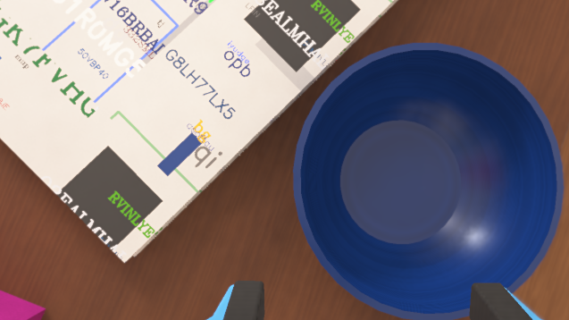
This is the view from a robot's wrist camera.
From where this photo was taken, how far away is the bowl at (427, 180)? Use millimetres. 235 millimetres
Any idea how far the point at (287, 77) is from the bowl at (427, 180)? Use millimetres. 85 millimetres
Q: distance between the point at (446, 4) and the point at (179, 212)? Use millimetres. 170 millimetres
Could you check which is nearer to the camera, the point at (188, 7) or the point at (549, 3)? the point at (188, 7)
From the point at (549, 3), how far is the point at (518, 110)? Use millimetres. 83 millimetres
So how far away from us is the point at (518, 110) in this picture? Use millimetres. 208 millimetres
